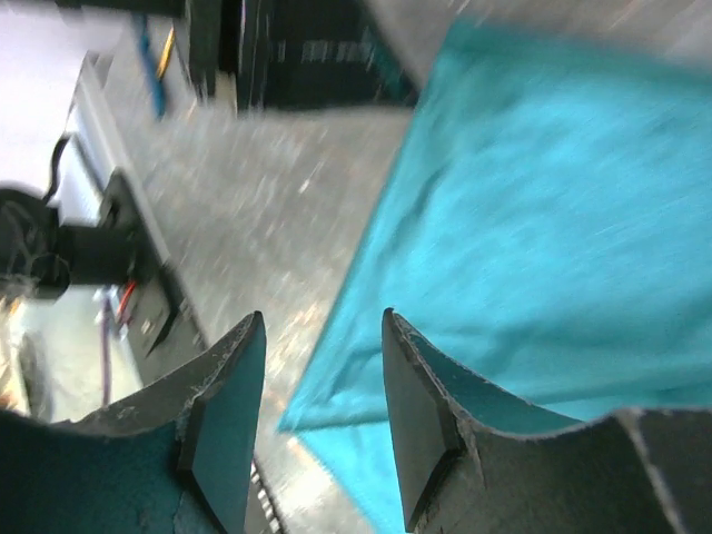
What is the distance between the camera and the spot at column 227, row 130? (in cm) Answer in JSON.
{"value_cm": 36.2}
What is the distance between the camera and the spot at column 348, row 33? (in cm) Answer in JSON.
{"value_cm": 18.6}
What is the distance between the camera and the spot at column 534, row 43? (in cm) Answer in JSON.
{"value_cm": 20.1}
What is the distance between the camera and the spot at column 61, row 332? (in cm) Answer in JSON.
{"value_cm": 63.3}
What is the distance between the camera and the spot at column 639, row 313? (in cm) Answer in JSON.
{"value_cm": 17.3}
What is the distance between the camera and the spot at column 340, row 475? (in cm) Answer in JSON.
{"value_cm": 27.2}
